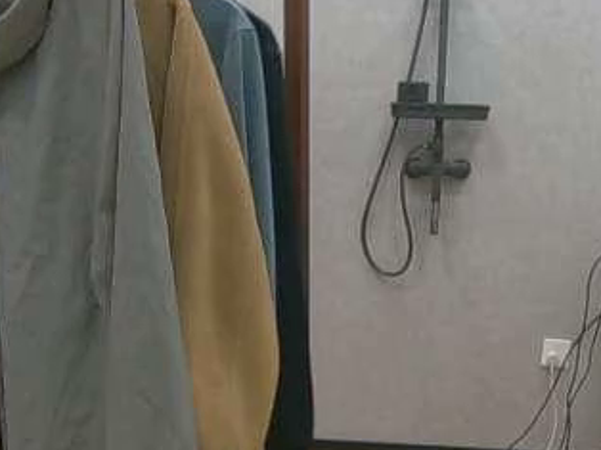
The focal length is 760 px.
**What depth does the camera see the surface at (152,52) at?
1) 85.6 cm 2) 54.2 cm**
1)

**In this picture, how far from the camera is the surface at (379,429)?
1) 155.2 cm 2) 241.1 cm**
2)

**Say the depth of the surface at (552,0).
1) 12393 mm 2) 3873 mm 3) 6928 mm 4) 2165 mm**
4)

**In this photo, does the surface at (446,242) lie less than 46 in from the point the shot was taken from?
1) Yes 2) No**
2)

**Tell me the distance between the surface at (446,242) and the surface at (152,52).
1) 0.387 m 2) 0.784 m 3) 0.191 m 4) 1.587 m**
4)

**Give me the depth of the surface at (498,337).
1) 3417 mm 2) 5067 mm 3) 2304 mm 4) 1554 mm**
3)

